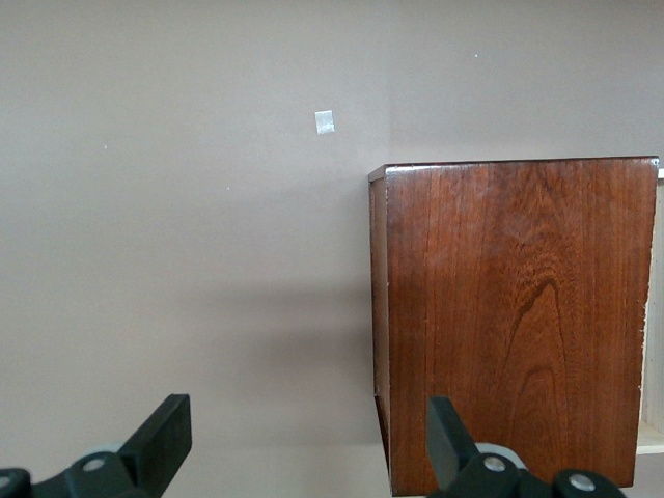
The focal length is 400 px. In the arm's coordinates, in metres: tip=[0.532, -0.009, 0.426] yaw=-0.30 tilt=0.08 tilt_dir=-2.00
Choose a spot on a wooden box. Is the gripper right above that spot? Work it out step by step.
Wooden box: at (510, 265)
Going straight down, the gripper lands at: (331, 246)
Error right in the picture ≈ 0.176 m
Error up in the picture ≈ 0.009 m (measured in the arm's xy plane; from this camera angle, the point appears below the landing spot)
Picture right, in the arm's axes = (cos(yaw), sin(yaw)) = (cos(-0.30), sin(-0.30)) = (0.955, -0.296)
Picture up, in the arm's axes = (-sin(yaw), cos(yaw)) = (0.296, 0.955)
Move = error right * picture right + error up * picture up = 0.176 * (0.955, -0.296) + 0.009 * (0.296, 0.955) = (0.171, -0.044) m
Target = tip + move = (0.532, -0.009) + (0.171, -0.044) = (0.703, -0.053) m
Distance to move = sqrt(0.171^2 + (-0.044)^2) = 0.177 m
Lined up (within 0.02 m)? 0.177 >= 0.02, so no
